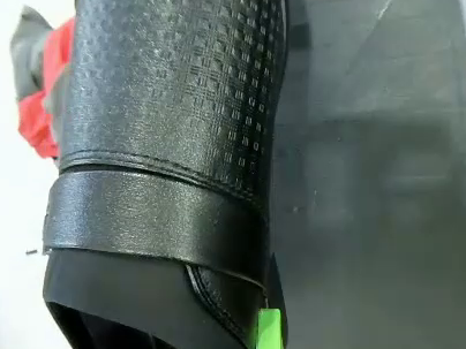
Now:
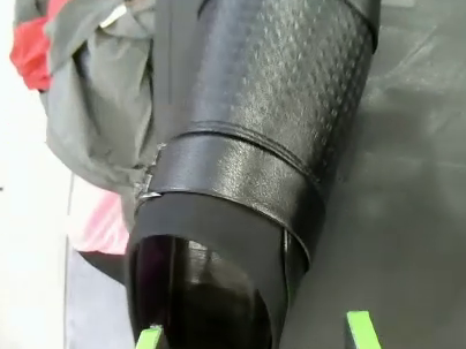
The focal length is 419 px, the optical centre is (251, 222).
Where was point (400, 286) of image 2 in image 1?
[376, 296]
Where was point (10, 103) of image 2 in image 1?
[31, 168]
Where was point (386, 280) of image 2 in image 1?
[362, 293]
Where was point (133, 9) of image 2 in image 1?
hidden
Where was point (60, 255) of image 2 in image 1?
hidden
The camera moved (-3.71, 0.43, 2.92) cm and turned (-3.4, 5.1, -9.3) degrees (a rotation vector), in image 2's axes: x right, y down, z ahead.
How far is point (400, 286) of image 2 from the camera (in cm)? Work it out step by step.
In image 1: (376, 296)
Lens distortion: too large to triangulate
Estimated depth ≈ 22.3 cm
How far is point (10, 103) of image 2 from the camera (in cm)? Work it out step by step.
In image 1: (31, 168)
Lens distortion: too large to triangulate
Estimated depth ≈ 162.0 cm
